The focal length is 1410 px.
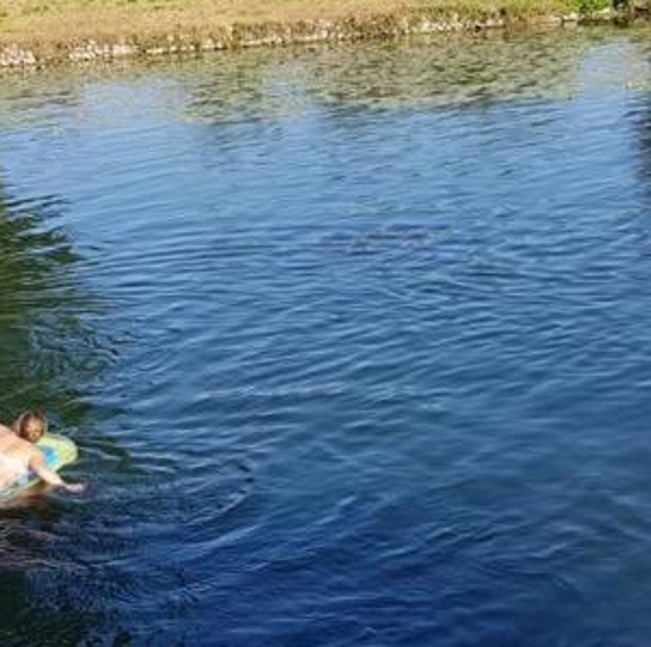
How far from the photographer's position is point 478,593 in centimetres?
1006

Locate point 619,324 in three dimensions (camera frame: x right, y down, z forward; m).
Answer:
(3.32, 0.02, 15.98)

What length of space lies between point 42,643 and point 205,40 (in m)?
38.2

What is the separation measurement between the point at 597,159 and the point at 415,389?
11456 millimetres

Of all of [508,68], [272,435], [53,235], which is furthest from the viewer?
[508,68]

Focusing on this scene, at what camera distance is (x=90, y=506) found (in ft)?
40.4

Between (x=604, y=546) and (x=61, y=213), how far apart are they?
15757mm

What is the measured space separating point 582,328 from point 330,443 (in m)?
4.05

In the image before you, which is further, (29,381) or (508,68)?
(508,68)

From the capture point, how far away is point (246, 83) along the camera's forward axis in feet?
125

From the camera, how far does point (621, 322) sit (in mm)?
16041

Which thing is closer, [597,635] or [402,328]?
[597,635]

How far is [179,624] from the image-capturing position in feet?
33.1

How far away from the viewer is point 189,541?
11.4 m

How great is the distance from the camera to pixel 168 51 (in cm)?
4624

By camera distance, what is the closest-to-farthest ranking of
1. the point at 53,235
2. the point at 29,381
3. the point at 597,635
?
the point at 597,635
the point at 29,381
the point at 53,235

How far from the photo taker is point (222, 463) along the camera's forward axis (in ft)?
42.8

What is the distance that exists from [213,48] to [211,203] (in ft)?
75.4

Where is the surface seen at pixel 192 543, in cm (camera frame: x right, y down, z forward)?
(-108, 179, 1137)

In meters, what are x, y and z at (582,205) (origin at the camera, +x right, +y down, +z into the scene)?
(3.92, -1.79, 21.65)

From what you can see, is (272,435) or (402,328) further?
(402,328)

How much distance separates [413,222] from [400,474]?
9.79m

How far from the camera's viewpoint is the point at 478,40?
43.4 m
